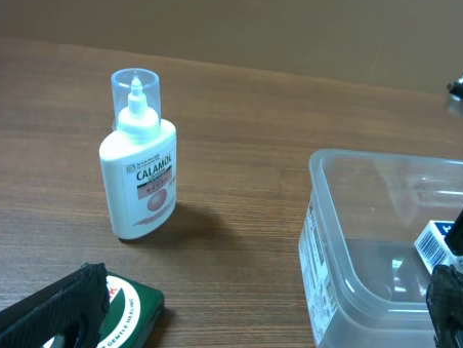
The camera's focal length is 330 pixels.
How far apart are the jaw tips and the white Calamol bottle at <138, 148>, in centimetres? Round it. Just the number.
17
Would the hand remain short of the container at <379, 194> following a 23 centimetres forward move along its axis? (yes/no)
no
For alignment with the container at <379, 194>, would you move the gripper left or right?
right
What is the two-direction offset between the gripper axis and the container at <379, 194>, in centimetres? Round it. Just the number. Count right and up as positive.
(9, -7)
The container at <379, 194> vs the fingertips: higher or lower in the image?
higher
